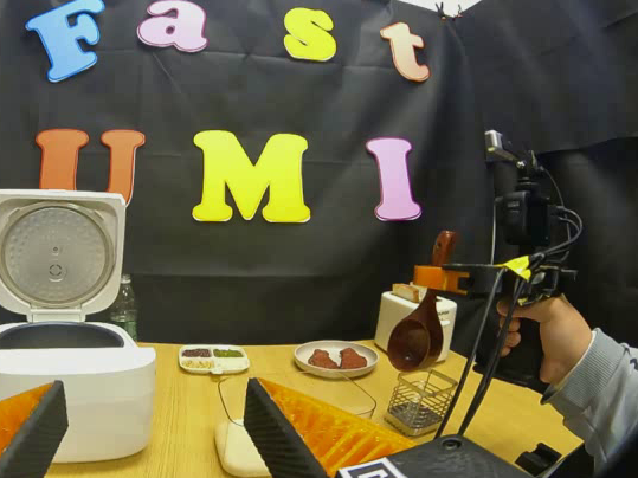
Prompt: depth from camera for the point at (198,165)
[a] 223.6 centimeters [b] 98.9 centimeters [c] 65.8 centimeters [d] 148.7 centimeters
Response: [b]

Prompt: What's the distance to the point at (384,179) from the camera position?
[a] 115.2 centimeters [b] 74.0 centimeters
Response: [a]

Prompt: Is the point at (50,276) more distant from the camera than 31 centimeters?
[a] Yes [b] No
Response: [a]

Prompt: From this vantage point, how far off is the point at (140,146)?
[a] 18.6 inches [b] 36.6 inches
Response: [b]

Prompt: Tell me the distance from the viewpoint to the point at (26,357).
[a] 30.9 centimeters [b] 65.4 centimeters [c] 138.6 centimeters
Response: [a]

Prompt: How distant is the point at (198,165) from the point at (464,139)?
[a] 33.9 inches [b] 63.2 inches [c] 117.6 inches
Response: [a]

